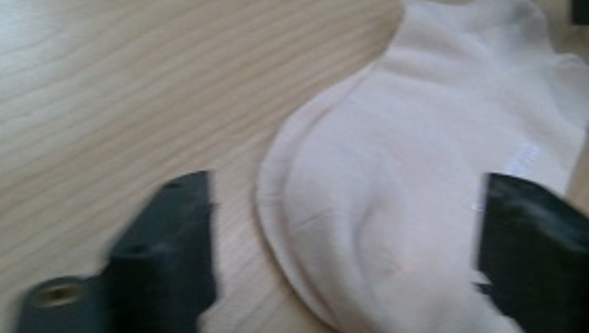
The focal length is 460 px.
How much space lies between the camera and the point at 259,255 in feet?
0.424

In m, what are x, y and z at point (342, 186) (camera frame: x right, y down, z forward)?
(0.014, 0.006, 0.134)

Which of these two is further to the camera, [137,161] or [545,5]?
[545,5]

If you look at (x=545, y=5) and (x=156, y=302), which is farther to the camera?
(x=545, y=5)

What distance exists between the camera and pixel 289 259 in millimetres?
129

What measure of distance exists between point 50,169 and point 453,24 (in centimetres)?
16.3

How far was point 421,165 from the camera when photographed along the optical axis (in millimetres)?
155

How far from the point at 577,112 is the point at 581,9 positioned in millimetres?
40

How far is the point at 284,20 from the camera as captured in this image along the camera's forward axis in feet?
0.652

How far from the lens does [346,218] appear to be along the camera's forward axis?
12.7cm

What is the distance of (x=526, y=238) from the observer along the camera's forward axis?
79 mm

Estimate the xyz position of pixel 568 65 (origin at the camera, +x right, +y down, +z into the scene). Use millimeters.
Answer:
(119, -44, 202)

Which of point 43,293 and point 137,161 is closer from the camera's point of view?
point 43,293

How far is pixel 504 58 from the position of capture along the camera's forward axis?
0.647 ft

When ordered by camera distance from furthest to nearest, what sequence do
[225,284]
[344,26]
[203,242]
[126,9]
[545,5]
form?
[545,5], [344,26], [126,9], [225,284], [203,242]

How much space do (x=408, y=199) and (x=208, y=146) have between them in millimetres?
66

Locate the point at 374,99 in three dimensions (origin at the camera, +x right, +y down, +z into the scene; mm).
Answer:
(29, -24, 170)

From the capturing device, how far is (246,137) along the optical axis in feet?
0.507

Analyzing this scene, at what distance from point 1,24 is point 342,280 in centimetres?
14.3

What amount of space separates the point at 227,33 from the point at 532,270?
14.5 centimetres

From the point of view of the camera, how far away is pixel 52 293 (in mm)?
64

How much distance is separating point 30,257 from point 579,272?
0.118 m

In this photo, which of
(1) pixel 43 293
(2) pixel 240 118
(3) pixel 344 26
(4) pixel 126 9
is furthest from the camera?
(3) pixel 344 26
